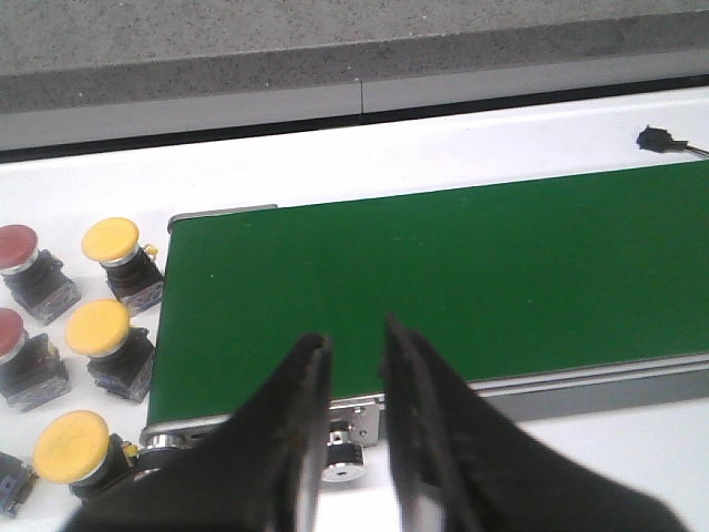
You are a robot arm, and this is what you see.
- The spot at pixel 552,246 and the spot at pixel 474,170: how much farther off is the second one?
- 14.6 cm
- What's the distance to the spot at pixel 332,266 from the camera position?
- 36.3 cm
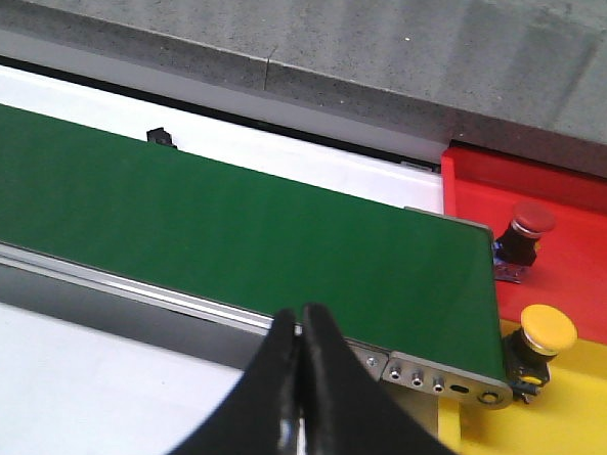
- The spot at pixel 72,206 and the spot at pixel 492,108: how much farther off is the second one?
- 17.6 cm
- What's the distance to the spot at pixel 192,106 from the camera position?
- 62.3 cm
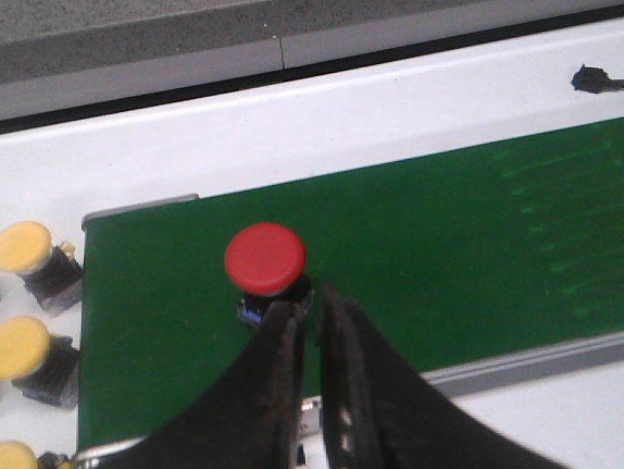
- The spot at pixel 304,192 and the spot at pixel 263,84: how much farther off is the second one?
- 15.5 cm
- What's the distance to the spot at pixel 262,392 from the camera position?
- 7.9 cm
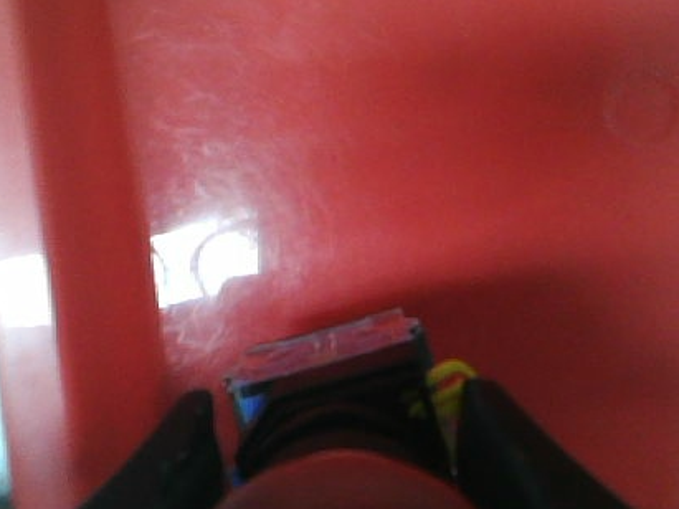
- What's the distance to the spot at pixel 200,285 from the camera position?
- 17.6 cm
